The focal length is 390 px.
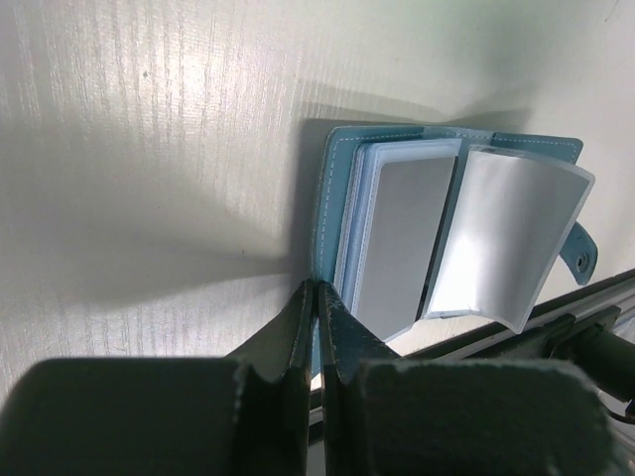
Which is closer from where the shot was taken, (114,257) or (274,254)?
(114,257)

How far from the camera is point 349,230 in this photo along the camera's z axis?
0.143m

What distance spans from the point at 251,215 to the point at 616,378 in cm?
44.7

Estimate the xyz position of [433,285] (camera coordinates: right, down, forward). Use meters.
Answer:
(0.055, 0.020, 0.189)

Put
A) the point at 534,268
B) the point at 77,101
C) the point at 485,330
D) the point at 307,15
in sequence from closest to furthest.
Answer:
1. the point at 77,101
2. the point at 307,15
3. the point at 534,268
4. the point at 485,330

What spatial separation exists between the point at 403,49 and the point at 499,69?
65 mm

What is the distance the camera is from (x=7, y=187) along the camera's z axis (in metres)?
0.091

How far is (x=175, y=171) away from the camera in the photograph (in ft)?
0.368

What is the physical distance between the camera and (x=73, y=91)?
9.1 centimetres

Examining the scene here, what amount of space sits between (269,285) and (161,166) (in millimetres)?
61

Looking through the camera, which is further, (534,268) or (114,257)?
(534,268)

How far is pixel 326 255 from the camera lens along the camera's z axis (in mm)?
144

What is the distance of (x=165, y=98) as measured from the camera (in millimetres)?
103

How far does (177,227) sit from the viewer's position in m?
0.120

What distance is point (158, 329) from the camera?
0.130 meters

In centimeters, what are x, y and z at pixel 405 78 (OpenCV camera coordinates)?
(3.3, -6.3, 14.9)

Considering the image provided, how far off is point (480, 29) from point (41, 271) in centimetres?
18.2

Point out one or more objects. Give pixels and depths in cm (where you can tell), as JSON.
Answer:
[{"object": "grey card", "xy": [402, 238], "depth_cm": 15.7}, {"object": "card holder", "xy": [332, 208], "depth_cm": 13.7}, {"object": "clear sleeve", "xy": [506, 248]}]
